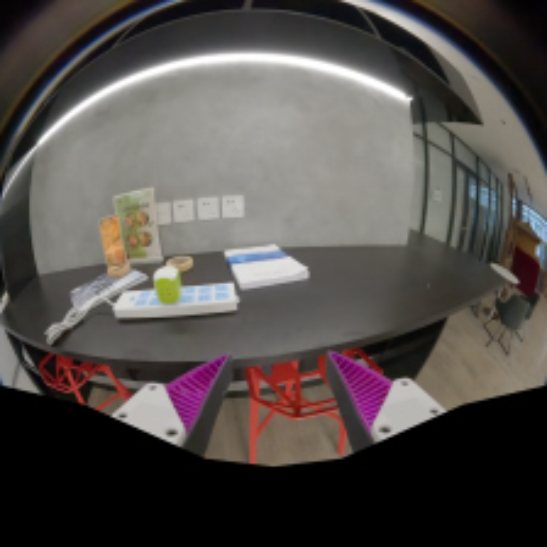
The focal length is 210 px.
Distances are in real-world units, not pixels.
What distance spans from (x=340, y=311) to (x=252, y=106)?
0.833 m

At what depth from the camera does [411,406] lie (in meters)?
0.064

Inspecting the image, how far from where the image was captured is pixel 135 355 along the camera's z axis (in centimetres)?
33.2

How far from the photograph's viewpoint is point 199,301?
0.471 meters

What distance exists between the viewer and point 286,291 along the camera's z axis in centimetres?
58.3

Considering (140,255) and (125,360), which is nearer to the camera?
(125,360)

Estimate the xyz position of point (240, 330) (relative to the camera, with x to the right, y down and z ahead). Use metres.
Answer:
(-0.069, 0.120, 0.429)

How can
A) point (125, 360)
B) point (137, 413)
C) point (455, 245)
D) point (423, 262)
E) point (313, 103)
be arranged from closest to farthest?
point (137, 413), point (125, 360), point (313, 103), point (423, 262), point (455, 245)

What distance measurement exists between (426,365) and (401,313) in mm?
1629

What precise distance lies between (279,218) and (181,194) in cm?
42.2

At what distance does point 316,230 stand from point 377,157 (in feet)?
1.659

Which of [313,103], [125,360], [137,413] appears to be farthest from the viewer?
[313,103]

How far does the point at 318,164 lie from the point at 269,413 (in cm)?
117.7

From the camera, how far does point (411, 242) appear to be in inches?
43.92

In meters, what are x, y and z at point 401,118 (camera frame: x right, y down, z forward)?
(0.715, -0.865, 0.772)

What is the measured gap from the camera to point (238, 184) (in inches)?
31.41

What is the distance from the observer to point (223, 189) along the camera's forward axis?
0.793m

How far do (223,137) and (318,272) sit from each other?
638 mm

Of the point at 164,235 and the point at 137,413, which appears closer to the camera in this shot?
the point at 137,413

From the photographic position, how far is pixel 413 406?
0.209 feet

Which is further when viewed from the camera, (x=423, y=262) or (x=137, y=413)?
(x=423, y=262)

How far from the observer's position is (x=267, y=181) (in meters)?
0.818

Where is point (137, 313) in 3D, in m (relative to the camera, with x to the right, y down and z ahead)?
(-0.327, 0.098, 0.432)
